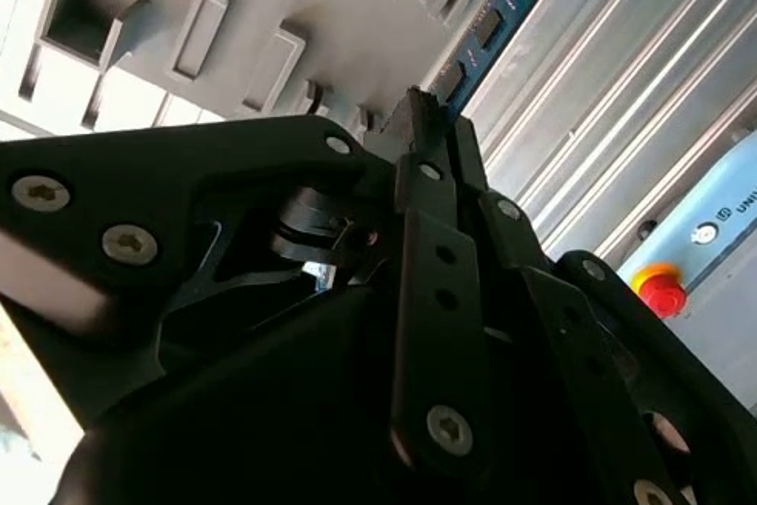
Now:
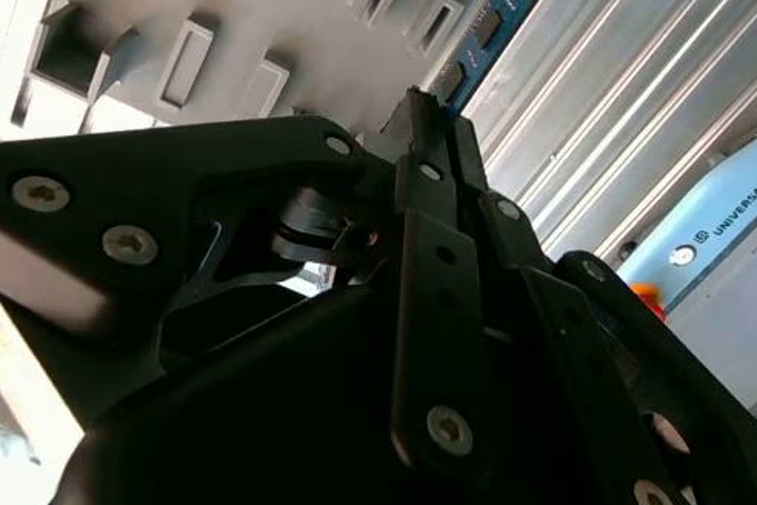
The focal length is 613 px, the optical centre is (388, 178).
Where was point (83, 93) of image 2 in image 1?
[95, 61]
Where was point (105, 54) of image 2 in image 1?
[117, 20]
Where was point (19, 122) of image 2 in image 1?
[27, 96]
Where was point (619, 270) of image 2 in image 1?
[635, 253]
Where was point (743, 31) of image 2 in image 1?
out of view
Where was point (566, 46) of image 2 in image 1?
[588, 17]
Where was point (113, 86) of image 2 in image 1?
[124, 58]
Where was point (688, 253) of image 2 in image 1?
[710, 231]
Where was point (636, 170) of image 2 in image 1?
[657, 146]
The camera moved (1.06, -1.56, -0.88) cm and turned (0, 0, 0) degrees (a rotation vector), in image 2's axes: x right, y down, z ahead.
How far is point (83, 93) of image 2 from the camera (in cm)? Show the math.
Match in image 1: (95, 61)
Lens distortion: small
Without the rotation = (95, 61) rotated by (0, 0, 0) degrees = (95, 61)
Disparity in y = 61 - 93 = -32 px
Pixels from centre = 61 - 178 = -117 px
Depth = (focal length * move down - pixels from centre * move ahead) / disparity = (613 * (-1.56) - (-117) * (-0.88)) / (-32) = (-956.28 - 102.96) / (-32) = -1059.24 / (-32) = 33.1 cm
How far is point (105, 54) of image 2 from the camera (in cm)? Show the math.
Match in image 1: (117, 20)
Lens distortion: small
Without the rotation = (117, 20) rotated by (0, 0, 0) degrees = (117, 20)
Disparity in y = 20 - 54 = -34 px
Pixels from centre = 20 - 178 = -158 px
Depth = (focal length * move down - pixels from centre * move ahead) / disparity = (613 * (-1.56) - (-158) * (-0.88)) / (-34) = (-956.28 - 139.04) / (-34) = -1095.32 / (-34) = 32.2 cm
